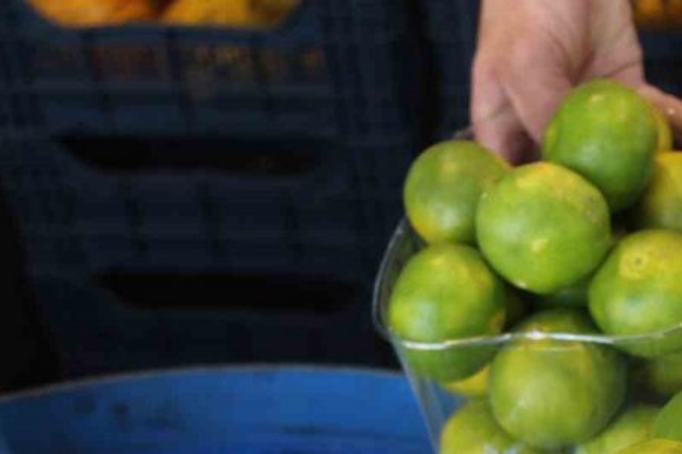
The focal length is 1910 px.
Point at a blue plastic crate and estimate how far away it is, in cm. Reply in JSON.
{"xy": [205, 206], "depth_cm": 129.4}
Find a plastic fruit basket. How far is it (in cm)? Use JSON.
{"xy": [488, 346], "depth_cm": 74.6}
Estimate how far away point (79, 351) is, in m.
1.40
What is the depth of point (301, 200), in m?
1.28
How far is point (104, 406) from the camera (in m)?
0.92
